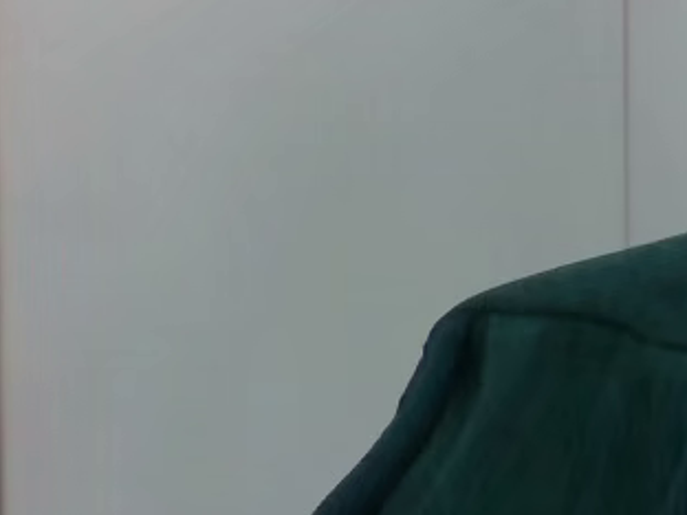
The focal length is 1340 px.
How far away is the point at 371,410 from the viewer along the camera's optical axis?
1.905 ft

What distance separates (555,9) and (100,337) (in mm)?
304

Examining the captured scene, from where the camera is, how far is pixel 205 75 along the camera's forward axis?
527mm

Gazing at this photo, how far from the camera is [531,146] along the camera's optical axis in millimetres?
658

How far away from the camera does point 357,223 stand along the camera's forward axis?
57.8 centimetres

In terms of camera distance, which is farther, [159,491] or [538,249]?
[538,249]

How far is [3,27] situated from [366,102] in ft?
0.551

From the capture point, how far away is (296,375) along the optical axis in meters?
0.553

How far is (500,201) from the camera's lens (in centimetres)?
64.2

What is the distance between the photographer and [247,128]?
21.26 inches

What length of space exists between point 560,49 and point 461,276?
13.5cm

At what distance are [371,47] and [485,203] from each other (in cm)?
9.7

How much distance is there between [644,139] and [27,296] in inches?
14.77

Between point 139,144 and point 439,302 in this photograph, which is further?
point 439,302

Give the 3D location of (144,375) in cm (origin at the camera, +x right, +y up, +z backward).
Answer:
(-7.5, -4.4, -50.4)

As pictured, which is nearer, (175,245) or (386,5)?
(175,245)

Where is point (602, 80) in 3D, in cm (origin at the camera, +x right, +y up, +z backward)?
(13.4, 9.1, -69.6)

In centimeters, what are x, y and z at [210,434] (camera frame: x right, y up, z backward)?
(-5.2, -6.9, -52.3)

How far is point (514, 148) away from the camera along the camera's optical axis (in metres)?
0.649

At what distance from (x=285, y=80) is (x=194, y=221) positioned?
7.4 centimetres

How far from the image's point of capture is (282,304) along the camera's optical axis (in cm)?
54.9
